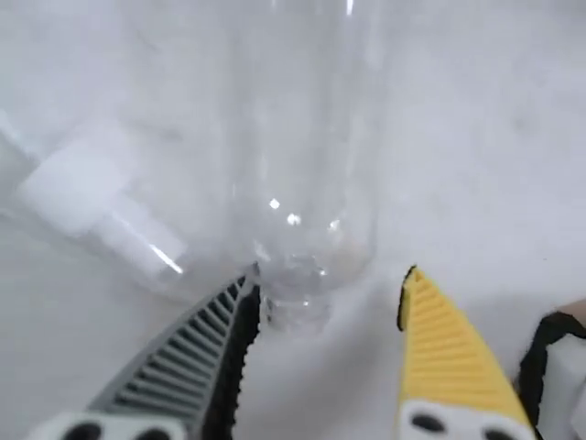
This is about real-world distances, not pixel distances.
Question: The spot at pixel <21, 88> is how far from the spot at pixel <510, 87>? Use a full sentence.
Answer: The 3D distance between the spot at pixel <510, 87> and the spot at pixel <21, 88> comes to 13.7 cm.

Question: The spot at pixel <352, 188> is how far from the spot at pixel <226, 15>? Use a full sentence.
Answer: The 3D distance between the spot at pixel <226, 15> and the spot at pixel <352, 188> comes to 6.0 cm.

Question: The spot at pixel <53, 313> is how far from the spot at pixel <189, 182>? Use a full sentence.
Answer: The 3D distance between the spot at pixel <189, 182> and the spot at pixel <53, 313> comes to 6.7 cm.

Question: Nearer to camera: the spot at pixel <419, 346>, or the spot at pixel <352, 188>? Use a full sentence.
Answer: For the spot at pixel <419, 346> versus the spot at pixel <352, 188>, closer to the camera is the spot at pixel <419, 346>.

